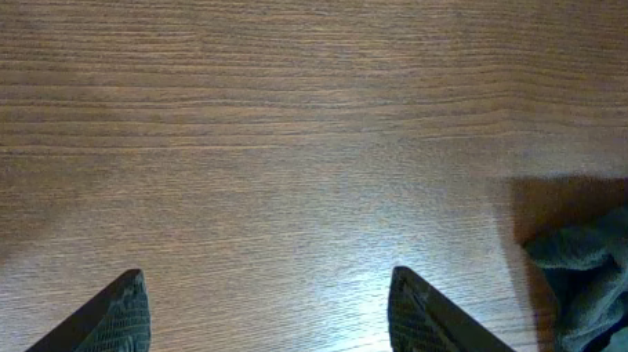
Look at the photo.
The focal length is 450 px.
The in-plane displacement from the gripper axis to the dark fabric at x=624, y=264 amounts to 8.9 inches to the right and 5.1 inches down.
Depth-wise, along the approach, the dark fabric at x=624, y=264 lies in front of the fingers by 5.9 inches.
